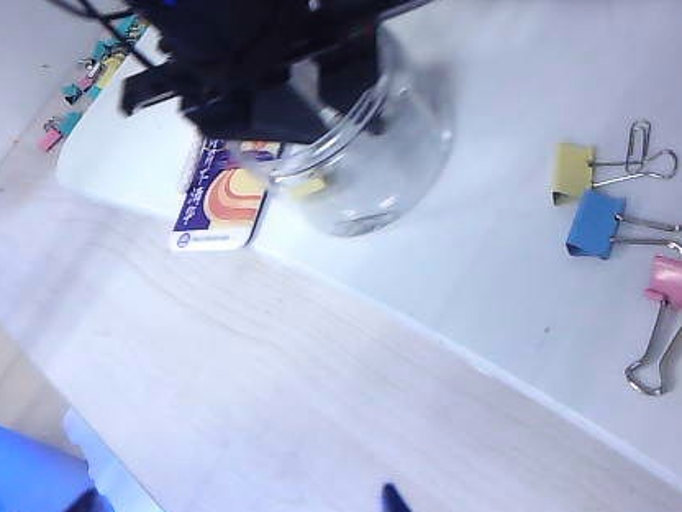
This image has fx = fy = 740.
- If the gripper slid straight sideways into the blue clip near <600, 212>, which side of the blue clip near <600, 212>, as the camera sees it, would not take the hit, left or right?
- right
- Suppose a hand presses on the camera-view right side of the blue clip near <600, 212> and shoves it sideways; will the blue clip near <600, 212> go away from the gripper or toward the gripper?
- toward the gripper
